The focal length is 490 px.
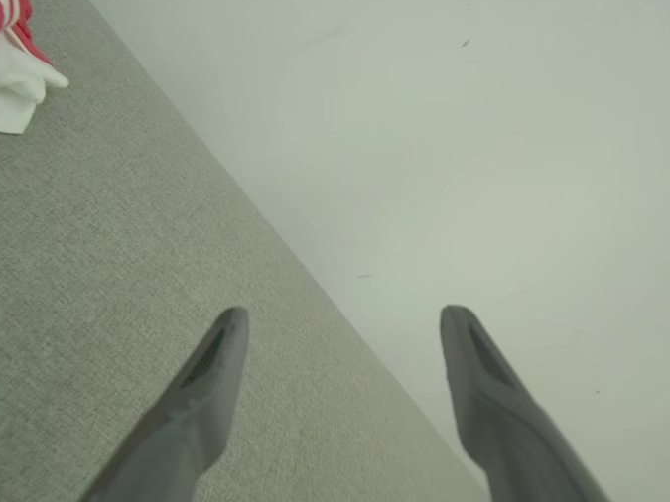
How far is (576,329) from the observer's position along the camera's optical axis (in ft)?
2.29

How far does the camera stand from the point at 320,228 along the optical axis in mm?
633

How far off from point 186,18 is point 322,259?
1.028 feet

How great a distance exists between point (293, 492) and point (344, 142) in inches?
16.61

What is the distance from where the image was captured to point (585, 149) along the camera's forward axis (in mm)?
589

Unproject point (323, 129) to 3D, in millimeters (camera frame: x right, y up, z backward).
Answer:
(-12, 139, -581)

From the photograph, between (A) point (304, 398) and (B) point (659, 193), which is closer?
(A) point (304, 398)

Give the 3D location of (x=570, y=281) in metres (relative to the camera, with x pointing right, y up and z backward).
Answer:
(0.328, -0.043, -0.663)

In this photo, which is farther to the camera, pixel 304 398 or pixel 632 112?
pixel 632 112

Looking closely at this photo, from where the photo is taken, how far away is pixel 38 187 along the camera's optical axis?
0.22 m

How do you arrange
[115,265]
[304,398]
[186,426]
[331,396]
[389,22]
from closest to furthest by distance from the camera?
[186,426] → [115,265] → [304,398] → [331,396] → [389,22]

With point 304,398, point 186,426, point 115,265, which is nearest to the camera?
point 186,426

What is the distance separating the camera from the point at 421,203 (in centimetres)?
61.8

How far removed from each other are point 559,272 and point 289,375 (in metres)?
0.48

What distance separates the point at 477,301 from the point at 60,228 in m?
0.56

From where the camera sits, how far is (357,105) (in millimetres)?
570

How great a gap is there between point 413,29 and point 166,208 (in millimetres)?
365

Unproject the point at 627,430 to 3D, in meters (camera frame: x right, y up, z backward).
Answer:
(0.502, -0.305, -0.779)

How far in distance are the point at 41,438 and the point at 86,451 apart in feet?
0.06

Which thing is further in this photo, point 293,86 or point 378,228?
point 378,228

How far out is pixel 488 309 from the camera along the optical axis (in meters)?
0.68

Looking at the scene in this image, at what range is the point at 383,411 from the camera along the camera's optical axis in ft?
1.47

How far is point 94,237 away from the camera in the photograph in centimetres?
23.5
